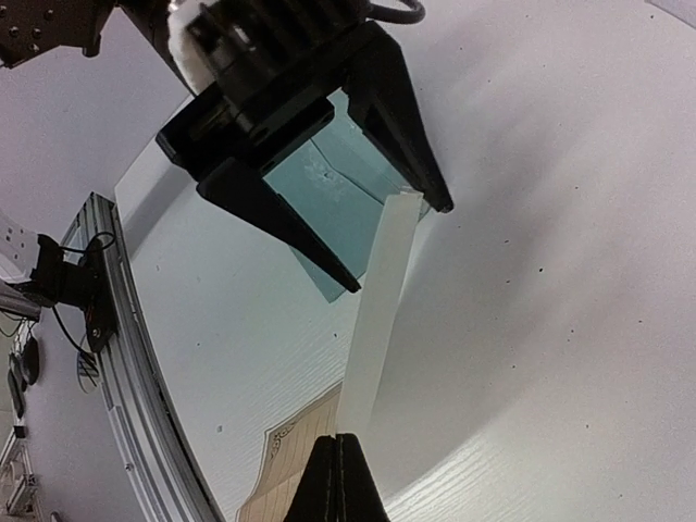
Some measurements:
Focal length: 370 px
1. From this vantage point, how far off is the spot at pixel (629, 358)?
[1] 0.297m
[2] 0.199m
2
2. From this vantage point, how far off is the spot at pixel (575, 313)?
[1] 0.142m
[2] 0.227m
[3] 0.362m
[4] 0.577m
2
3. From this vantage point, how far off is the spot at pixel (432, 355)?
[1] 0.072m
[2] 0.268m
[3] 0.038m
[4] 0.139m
2
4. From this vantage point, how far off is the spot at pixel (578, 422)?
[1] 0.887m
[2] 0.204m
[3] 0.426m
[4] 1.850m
2
